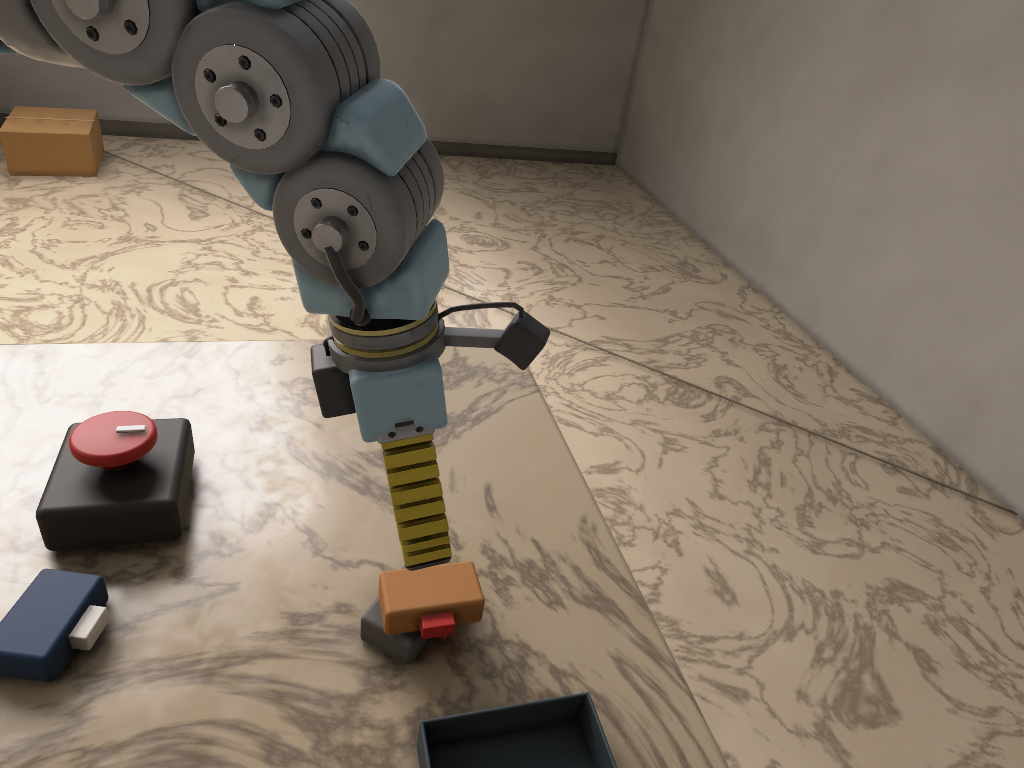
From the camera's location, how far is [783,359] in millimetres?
2760

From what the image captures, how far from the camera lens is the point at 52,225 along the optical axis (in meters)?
2.858

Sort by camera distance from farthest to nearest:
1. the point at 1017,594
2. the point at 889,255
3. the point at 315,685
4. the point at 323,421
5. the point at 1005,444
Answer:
the point at 889,255 → the point at 1005,444 → the point at 1017,594 → the point at 323,421 → the point at 315,685

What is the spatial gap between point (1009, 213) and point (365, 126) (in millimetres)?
2416

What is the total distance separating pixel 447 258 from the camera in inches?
16.17

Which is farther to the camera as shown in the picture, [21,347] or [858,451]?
[858,451]

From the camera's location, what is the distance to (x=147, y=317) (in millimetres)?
2388

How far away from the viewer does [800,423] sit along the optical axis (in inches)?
94.29

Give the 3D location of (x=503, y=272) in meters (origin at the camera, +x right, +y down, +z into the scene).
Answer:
(-0.037, -0.486, 3.074)

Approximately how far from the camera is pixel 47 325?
7.443ft

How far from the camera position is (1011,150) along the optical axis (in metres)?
2.108

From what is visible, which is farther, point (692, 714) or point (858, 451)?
point (858, 451)

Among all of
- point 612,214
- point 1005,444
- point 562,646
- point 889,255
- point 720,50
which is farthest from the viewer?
point 612,214

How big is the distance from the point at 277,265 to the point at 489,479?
2332mm

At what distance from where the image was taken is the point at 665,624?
1616mm

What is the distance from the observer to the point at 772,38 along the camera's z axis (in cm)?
313.2

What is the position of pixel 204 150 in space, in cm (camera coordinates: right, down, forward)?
(-167.8, -127.4, 385.2)

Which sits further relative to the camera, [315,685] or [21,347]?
[21,347]

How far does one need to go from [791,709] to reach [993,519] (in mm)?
1091

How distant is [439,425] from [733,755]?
1274 millimetres

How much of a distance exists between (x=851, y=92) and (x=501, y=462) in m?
2.606

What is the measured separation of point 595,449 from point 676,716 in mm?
1560

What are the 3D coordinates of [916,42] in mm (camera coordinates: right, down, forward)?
(1384, -1168, 2414)
